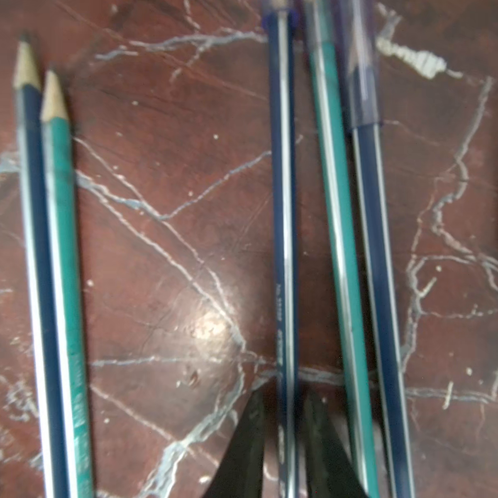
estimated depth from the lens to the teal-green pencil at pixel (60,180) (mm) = 90
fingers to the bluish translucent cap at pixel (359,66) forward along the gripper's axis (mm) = 26
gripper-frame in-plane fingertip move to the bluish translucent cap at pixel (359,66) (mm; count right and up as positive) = +20, +94
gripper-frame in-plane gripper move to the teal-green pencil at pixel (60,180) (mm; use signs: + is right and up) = -72, +65
